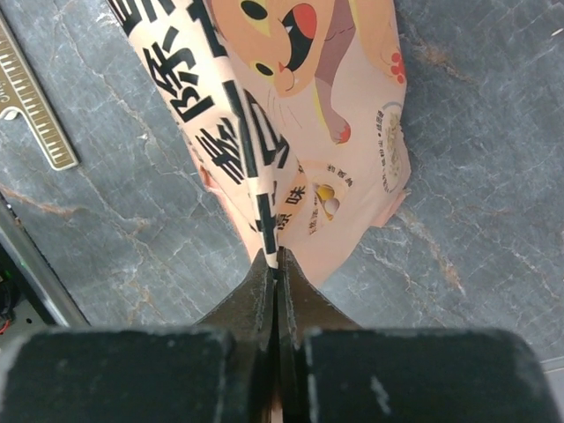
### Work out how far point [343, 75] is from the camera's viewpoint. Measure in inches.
7.5

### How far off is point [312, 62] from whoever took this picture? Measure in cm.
17.6

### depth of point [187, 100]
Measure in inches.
3.9

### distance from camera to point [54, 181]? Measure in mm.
325

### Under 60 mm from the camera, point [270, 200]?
No.

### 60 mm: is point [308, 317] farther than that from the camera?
Yes.

